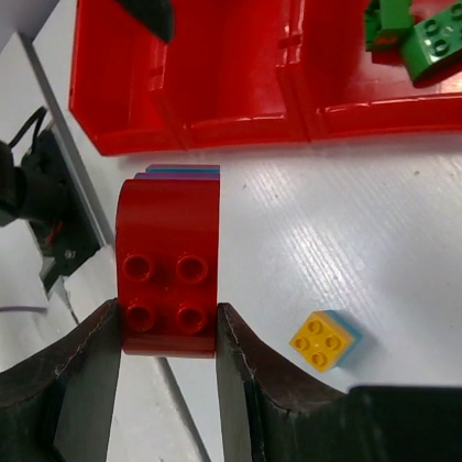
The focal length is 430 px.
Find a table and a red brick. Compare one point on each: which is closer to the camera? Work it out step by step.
Table: at (440, 235), depth: about 29.8 cm
Red brick: at (167, 268), depth: about 13.3 cm
Compare the depths: 13.3 < 29.8
Answer: red brick
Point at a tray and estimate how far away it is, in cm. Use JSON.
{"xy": [231, 59], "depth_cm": 40.7}
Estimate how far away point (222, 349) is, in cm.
11.3
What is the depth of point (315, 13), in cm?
29.5
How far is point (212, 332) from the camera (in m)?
0.136
